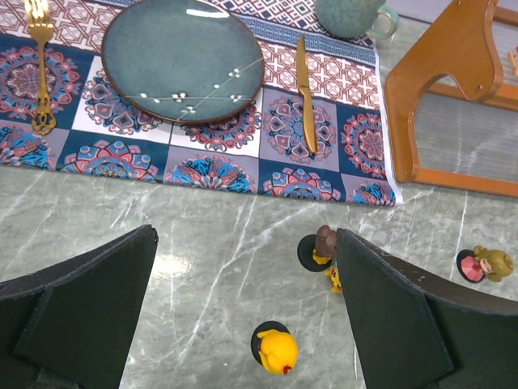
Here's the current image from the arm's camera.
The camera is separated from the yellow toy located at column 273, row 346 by 297 mm.
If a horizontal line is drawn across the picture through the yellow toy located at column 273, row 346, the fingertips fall above it.
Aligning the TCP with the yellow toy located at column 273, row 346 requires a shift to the right.
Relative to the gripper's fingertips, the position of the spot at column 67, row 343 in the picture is lower.
